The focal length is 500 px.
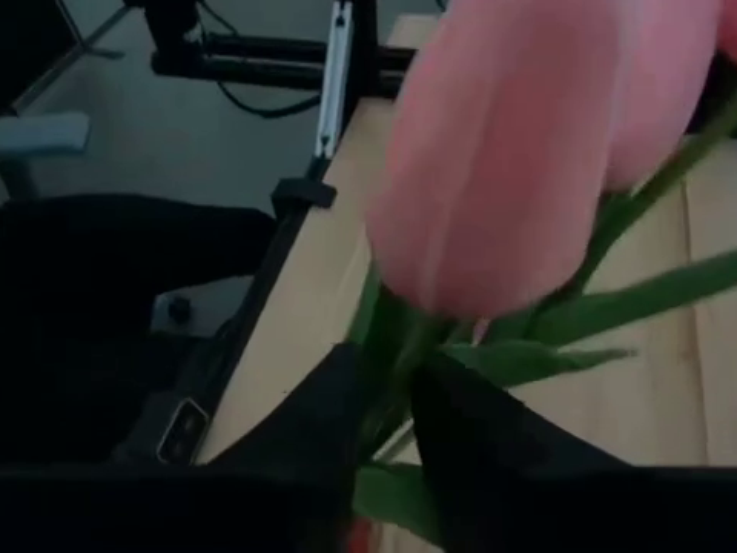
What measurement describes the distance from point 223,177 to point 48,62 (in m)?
1.09

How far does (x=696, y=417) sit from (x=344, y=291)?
0.27m

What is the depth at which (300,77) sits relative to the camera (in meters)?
0.58

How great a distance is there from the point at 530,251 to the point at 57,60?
256.9 cm

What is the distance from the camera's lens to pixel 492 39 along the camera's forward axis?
7.2 cm

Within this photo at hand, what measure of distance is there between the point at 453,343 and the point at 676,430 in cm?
31.1

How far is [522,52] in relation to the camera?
71 millimetres

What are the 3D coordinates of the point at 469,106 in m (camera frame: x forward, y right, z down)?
(0.074, 0.015, -0.025)

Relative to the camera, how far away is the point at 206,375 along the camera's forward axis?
1.218 ft

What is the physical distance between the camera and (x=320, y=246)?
449 mm

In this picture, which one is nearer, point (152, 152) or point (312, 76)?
point (312, 76)

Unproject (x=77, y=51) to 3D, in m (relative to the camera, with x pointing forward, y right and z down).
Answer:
(2.134, -1.295, -1.000)

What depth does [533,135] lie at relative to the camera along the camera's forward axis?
7.4 cm

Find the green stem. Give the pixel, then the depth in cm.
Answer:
[386,386], 10.6 cm

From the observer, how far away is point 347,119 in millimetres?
543

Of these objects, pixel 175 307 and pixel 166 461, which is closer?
pixel 166 461

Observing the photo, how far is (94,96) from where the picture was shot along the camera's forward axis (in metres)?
1.97

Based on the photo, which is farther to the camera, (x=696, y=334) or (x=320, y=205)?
(x=320, y=205)
